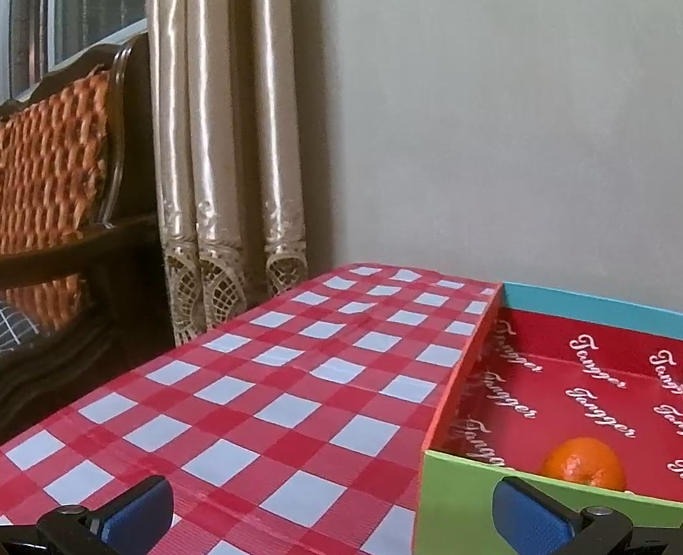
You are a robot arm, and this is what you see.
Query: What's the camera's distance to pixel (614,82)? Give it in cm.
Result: 48.0 cm
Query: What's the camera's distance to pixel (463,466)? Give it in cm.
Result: 15.6 cm
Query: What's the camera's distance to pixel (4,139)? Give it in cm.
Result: 94.7 cm
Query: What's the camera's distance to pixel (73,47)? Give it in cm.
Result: 117.0 cm
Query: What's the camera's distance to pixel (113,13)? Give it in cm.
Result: 117.7 cm
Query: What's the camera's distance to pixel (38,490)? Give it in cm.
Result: 21.4 cm
